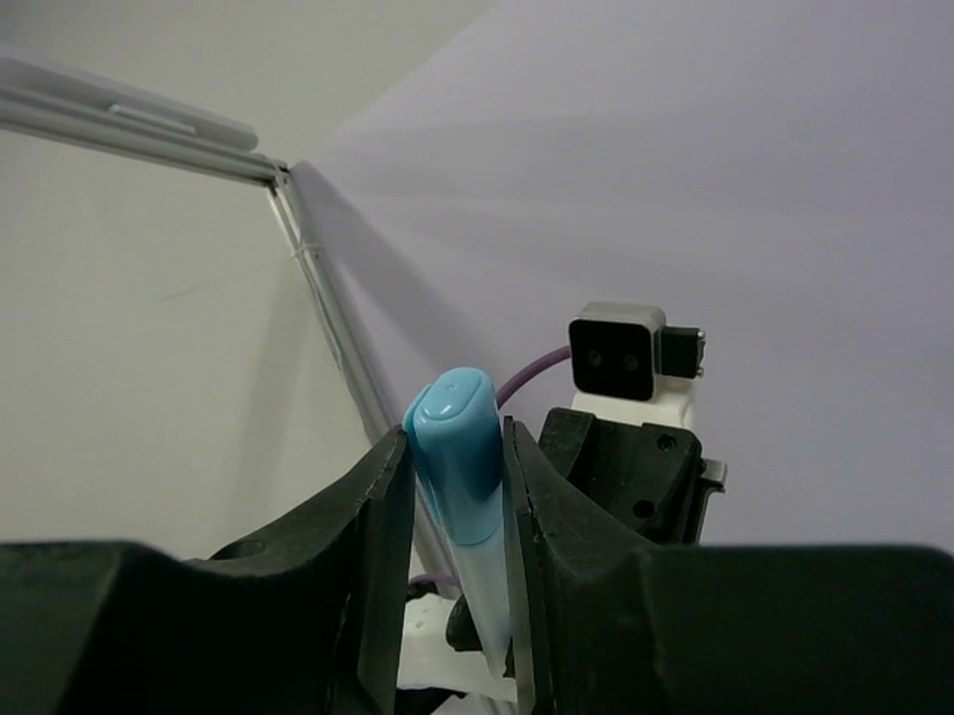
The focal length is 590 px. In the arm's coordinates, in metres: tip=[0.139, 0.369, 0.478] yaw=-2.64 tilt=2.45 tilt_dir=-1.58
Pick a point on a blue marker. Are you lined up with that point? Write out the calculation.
Blue marker: at (452, 423)
Going straight down, the gripper lands at: (488, 509)
Error right in the image ~ 0.001 m
Error up in the image ~ -0.022 m (measured parallel to the ground, though from here the point appears above the landing spot)
Image right, in the arm's axes = (cos(yaw), sin(yaw)) = (cos(-2.64), sin(-2.64)) = (-0.877, -0.481)
Image up, in the arm's axes = (-sin(yaw), cos(yaw)) = (0.481, -0.877)
Move = error right * image right + error up * image up = 0.001 * (-0.877, -0.481) + (-0.022) * (0.481, -0.877) = (-0.011, 0.019) m
Target = tip + move = (0.139, 0.369) + (-0.011, 0.019) = (0.128, 0.388) m
Distance to move = sqrt((-0.011)**2 + 0.019**2) = 0.022 m
Lined up (within 0.02 m)? 0.022 >= 0.02, so no
